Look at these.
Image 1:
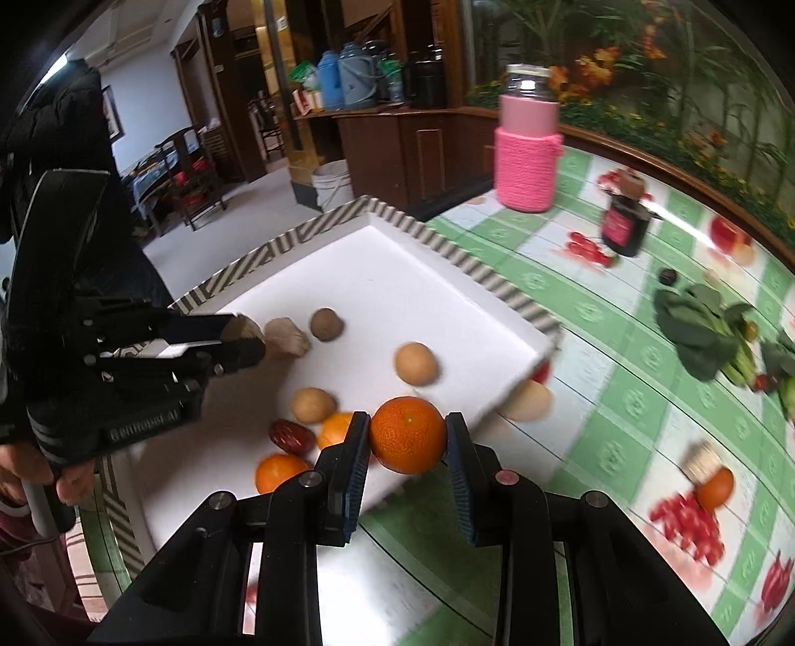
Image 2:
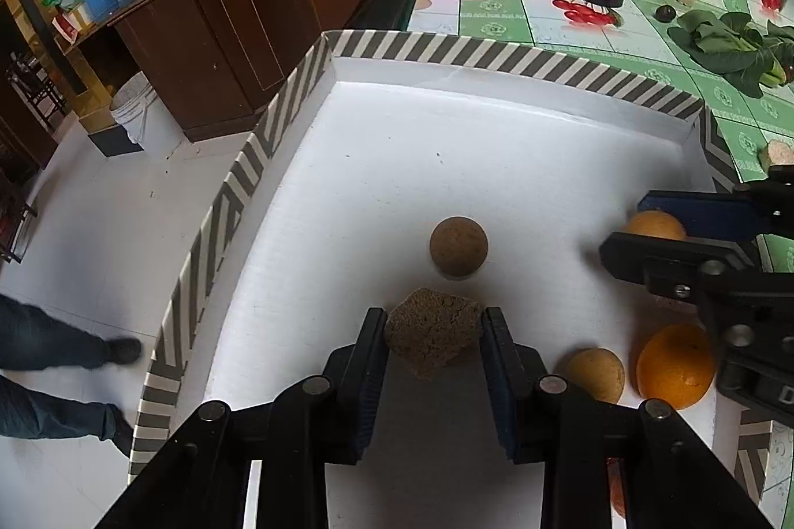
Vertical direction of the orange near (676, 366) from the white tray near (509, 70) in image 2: down
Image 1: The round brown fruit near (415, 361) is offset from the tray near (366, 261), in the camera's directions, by 4 centimetres right, 9 centimetres down and 9 centimetres back.
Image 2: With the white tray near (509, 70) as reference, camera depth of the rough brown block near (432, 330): closer.
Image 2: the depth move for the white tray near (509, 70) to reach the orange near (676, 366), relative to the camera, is closer
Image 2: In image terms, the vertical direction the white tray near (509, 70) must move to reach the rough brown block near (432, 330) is down.
